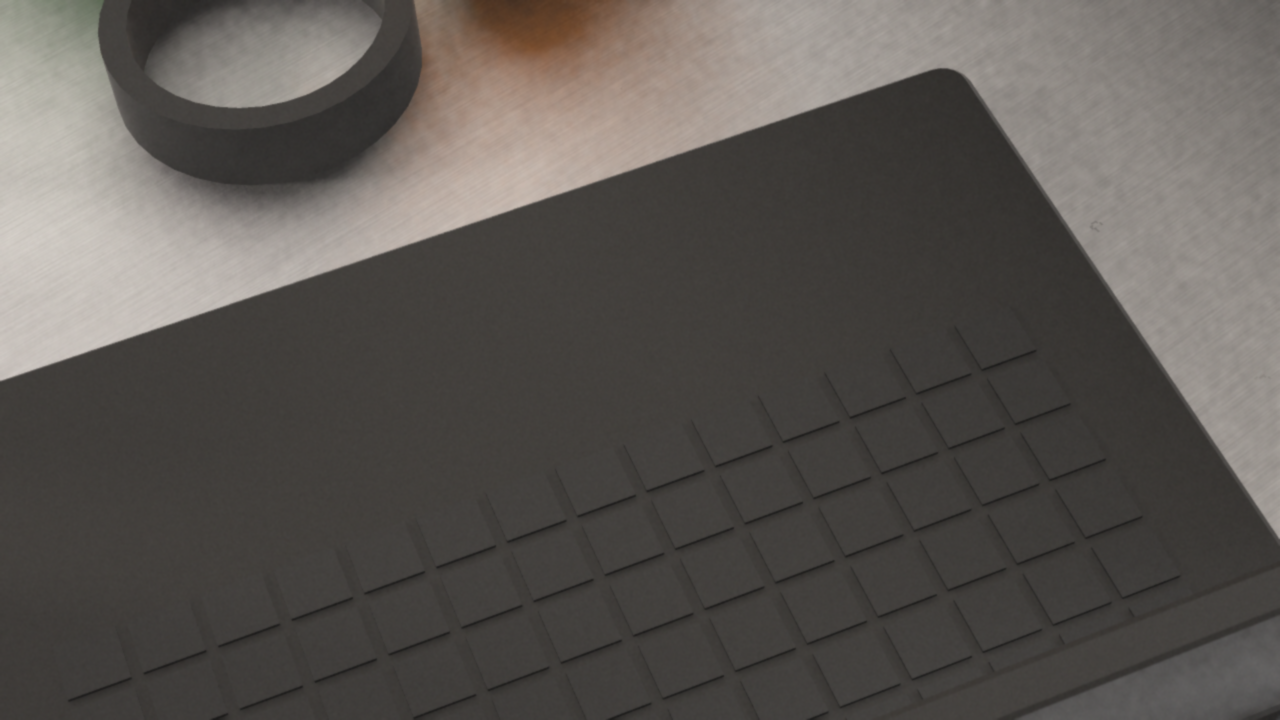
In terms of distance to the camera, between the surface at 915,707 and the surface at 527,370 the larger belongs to the surface at 527,370.
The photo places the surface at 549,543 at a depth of 0.620 m.
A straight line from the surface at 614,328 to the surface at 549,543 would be 0.070 m long.
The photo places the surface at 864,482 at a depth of 0.628 m.
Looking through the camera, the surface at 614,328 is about 0.661 m away.
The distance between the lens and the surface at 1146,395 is 0.641 m.
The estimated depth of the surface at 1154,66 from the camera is 0.726 m.
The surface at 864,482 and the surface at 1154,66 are 0.180 m apart.
